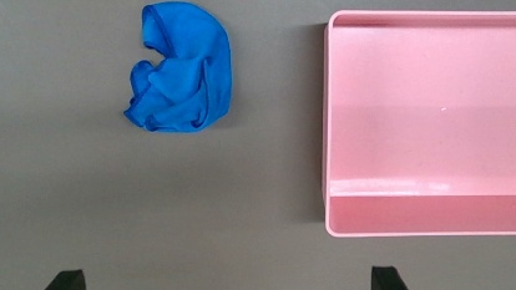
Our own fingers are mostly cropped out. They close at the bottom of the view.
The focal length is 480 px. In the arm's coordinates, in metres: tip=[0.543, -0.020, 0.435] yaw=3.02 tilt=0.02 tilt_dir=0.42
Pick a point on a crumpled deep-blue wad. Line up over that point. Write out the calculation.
Crumpled deep-blue wad: at (181, 85)
Spot straight below the gripper: (255, 104)
Error right in the image ~ -0.085 m
Error up in the image ~ 0.028 m
Image right, in the arm's axes = (cos(yaw), sin(yaw)) = (cos(3.02), sin(3.02)) = (-0.993, 0.121)
Image up, in the arm's axes = (-sin(yaw), cos(yaw)) = (-0.121, -0.993)
Move = error right * image right + error up * image up = -0.085 * (-0.993, 0.121) + 0.028 * (-0.121, -0.993) = (0.081, -0.038) m
Goal = tip + move = (0.543, -0.020) + (0.081, -0.038) = (0.624, -0.058) m
Distance to move = sqrt(0.081**2 + (-0.038)**2) = 0.089 m
Lined up before moving (within 0.02 m)? 0.089 >= 0.02, so no
